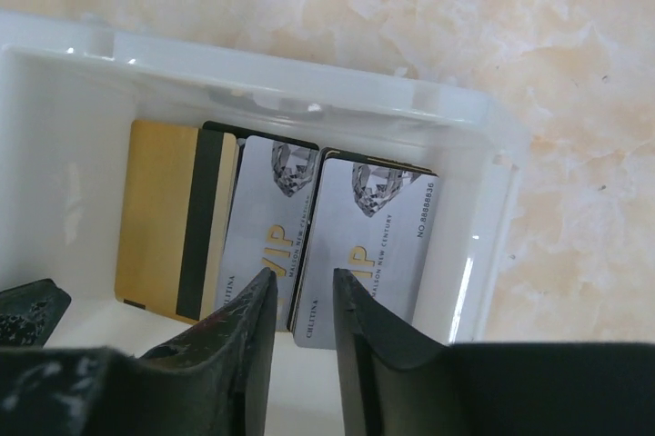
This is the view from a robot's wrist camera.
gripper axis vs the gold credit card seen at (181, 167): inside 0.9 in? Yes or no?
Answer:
No.
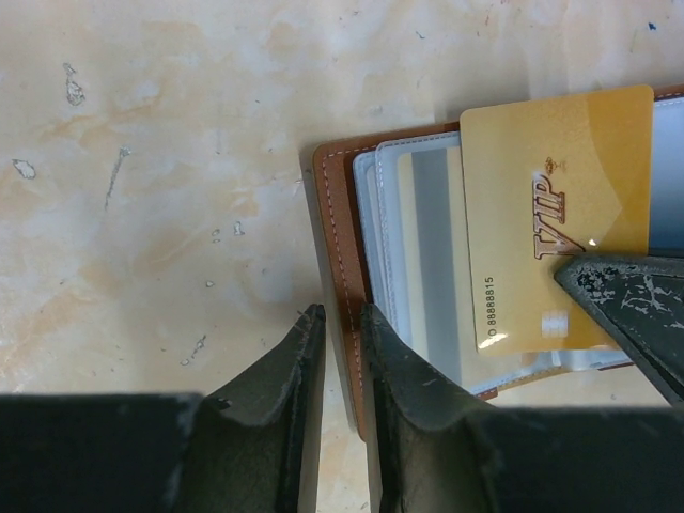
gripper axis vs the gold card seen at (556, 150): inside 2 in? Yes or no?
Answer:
No.
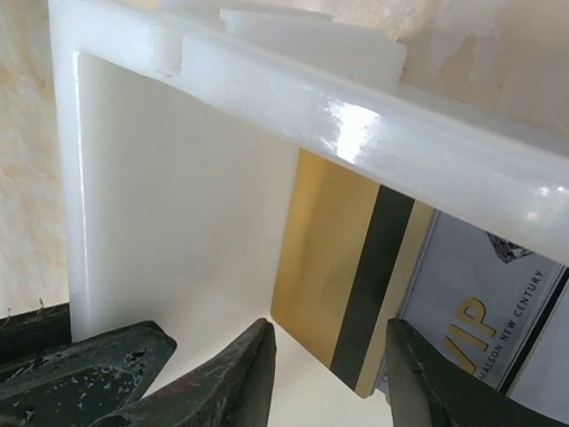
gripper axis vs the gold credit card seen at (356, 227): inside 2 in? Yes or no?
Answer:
Yes.
